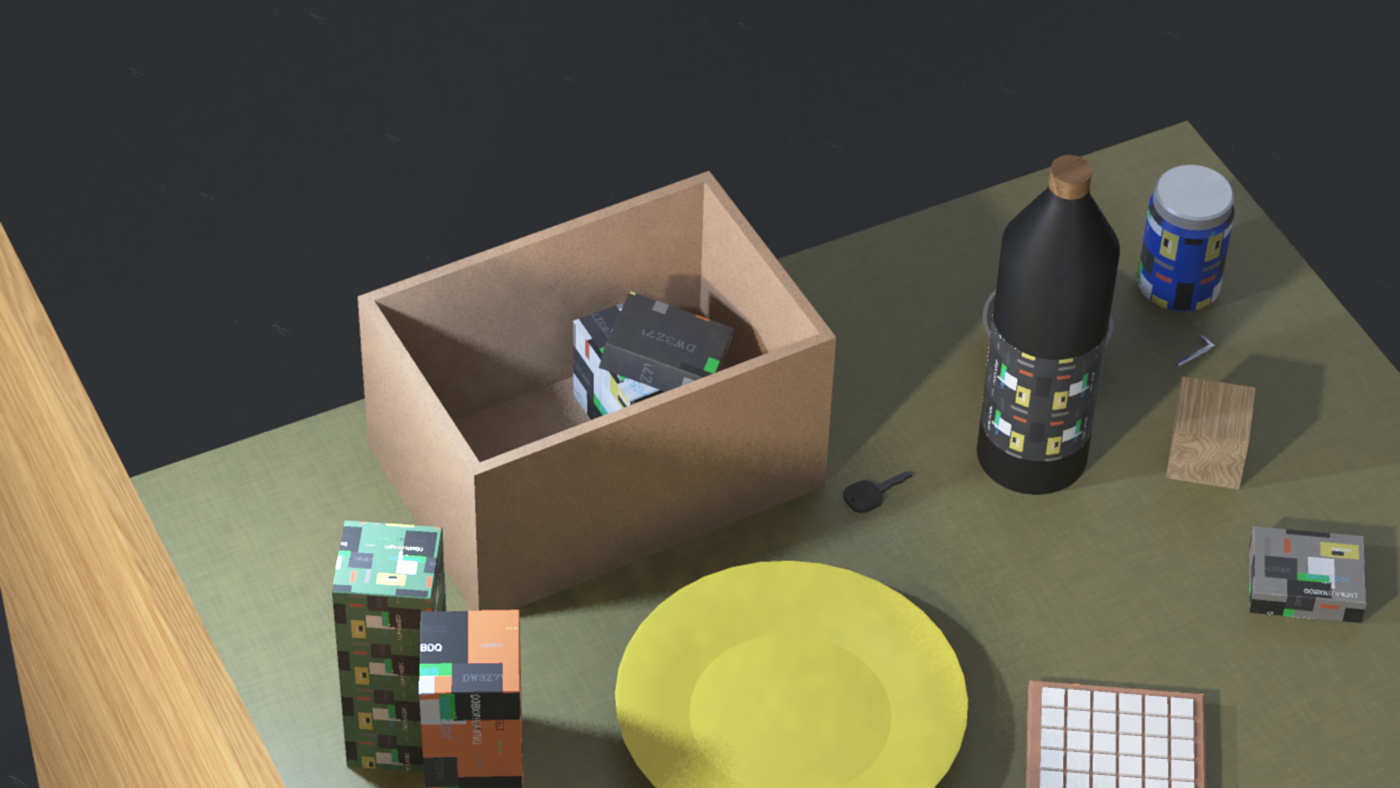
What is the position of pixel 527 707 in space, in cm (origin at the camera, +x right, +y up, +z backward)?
(-12.8, -23.2, -261.8)

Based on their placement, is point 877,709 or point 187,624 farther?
point 877,709

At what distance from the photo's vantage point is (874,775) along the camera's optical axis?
2575 millimetres

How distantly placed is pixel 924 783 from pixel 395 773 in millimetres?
384

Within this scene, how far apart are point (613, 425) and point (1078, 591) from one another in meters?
0.393

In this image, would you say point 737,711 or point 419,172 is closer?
point 737,711

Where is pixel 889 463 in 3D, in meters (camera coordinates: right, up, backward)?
(0.149, -0.055, -2.788)

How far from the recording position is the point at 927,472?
2.782 metres

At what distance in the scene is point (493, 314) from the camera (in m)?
2.738

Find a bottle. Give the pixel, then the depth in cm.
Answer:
(1048, 336), 263.6 cm

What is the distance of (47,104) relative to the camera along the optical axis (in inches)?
158.59

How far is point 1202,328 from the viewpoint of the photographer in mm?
2895

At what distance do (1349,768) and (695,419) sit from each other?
0.545 meters

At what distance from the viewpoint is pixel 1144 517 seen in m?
2.756

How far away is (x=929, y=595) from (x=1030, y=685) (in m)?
0.119

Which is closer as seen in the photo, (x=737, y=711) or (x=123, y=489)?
(x=123, y=489)

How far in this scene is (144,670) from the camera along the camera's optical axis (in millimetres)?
2247

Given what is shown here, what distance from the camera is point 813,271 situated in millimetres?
2928

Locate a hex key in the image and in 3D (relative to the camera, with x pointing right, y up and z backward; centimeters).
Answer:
(1197, 353), at (40.3, 3.3, -287.0)
